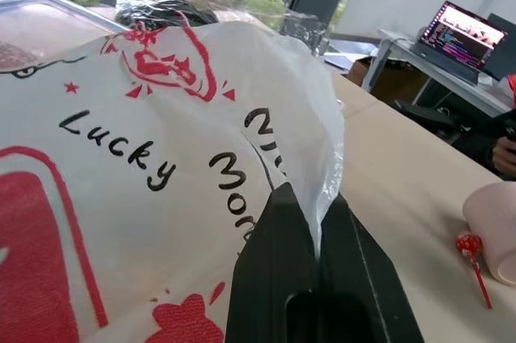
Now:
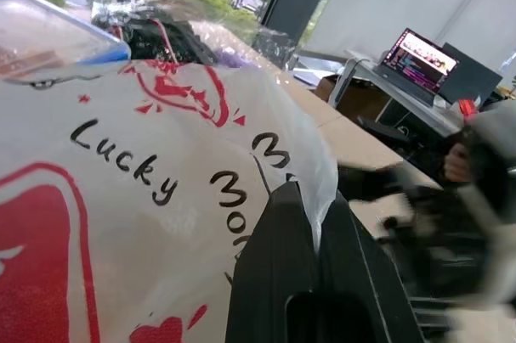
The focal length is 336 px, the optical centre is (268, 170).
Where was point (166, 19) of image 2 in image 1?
[189, 10]
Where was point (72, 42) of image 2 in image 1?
[93, 40]
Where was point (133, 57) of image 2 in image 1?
hidden
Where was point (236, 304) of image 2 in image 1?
on the gripper
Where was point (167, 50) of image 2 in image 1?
hidden
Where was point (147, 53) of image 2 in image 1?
hidden
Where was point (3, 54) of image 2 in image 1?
[24, 56]
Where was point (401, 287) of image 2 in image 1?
on the gripper
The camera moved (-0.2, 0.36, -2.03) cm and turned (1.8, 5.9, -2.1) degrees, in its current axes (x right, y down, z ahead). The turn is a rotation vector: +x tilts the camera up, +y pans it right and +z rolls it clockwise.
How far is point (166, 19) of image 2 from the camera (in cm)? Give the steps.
In image 1: (189, 10)
Lens distortion: small
Corrected for the turn = (189, 10) rotated by (-1.8, -5.9, 2.1) degrees = (159, 15)
Parallax in x = 159 - 166 = -7 px, too small to triangulate
Estimated depth ~ 42.3 cm
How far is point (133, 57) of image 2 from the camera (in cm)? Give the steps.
In image 1: hidden, so can't triangulate
Estimated depth ~ 38.0 cm
